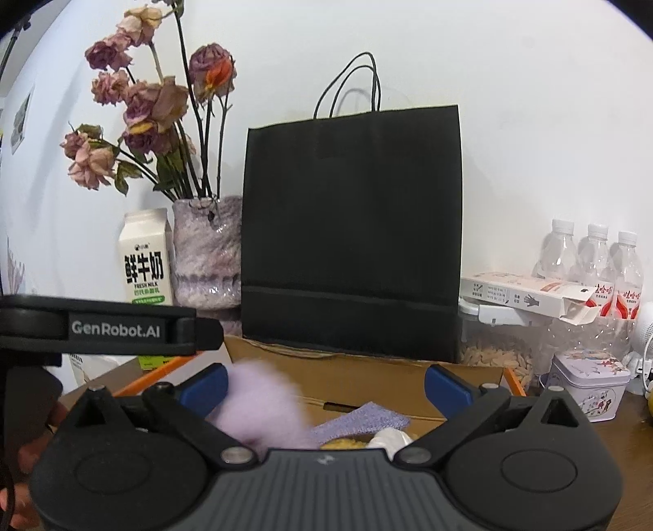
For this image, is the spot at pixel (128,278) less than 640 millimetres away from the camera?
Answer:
yes
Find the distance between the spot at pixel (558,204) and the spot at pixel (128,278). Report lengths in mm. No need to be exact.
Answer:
598
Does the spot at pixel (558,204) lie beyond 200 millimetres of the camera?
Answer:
yes
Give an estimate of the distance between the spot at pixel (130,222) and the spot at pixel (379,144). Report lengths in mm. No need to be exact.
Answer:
351
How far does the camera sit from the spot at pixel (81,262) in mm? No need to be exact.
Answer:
678
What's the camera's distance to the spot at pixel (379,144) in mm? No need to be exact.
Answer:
272
